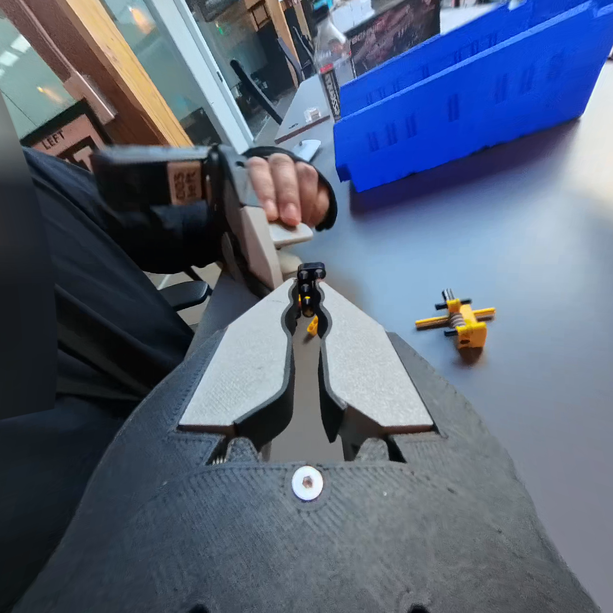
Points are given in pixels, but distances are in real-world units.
[INFO] Euclidean distance the spot at pixel 275,455 to the spot at pixel 406,415: 0.157 m
[INFO] the spot at pixel 275,455 camera distance: 0.191 m
[INFO] Euclidean the spot at pixel 262,453–the spot at pixel 601,392: 0.212 m
[INFO] the spot at pixel 601,392 z-depth: 0.142 m
[INFO] less depth (the spot at pixel 16,56 vs the spot at pixel 262,453): the spot at pixel 262,453
[INFO] Distance (the spot at pixel 261,290, the spot at pixel 16,56): 4.204 m
[INFO] the spot at pixel 261,290 camera distance: 0.174 m
